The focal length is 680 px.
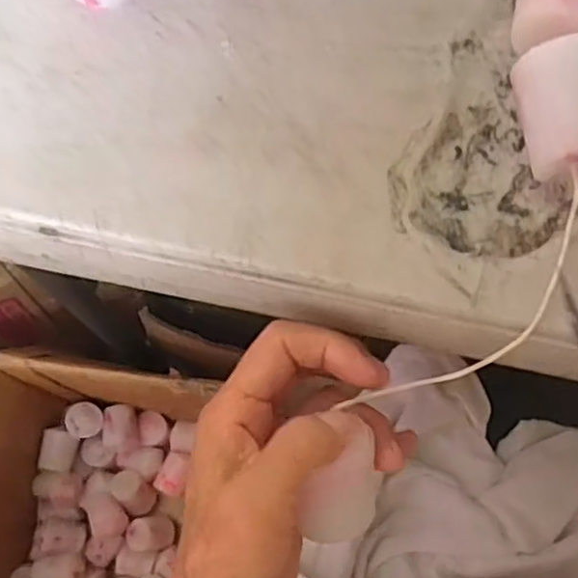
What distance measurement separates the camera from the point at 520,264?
10.00 inches

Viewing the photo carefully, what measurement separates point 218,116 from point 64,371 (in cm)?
47.2

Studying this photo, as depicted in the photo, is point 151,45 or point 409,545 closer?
point 151,45

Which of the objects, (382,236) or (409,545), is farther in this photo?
(409,545)

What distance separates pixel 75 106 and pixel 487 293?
0.177 m

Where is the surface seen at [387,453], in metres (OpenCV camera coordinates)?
(0.041, 0.067, 0.268)

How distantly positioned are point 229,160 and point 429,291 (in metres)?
0.093

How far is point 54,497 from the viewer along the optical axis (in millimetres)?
749

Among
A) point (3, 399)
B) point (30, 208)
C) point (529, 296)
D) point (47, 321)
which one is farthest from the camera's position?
point (47, 321)

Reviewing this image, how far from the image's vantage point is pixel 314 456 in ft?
0.749

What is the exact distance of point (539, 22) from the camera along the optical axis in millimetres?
261

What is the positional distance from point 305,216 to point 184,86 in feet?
0.240

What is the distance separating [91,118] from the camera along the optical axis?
287mm

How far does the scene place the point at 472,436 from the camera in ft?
1.239

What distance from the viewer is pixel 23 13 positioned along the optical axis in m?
0.305

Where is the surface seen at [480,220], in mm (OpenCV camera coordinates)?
(76, -26, 268)

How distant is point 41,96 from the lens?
0.961 ft

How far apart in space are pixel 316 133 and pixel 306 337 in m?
0.080

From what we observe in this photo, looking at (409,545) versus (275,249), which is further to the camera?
(409,545)

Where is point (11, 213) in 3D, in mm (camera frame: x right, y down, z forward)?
(-105, -27, 279)

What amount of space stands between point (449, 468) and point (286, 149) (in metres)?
0.202

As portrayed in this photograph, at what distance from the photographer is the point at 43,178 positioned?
0.281 m

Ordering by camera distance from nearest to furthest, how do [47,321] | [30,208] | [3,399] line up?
[30,208]
[3,399]
[47,321]
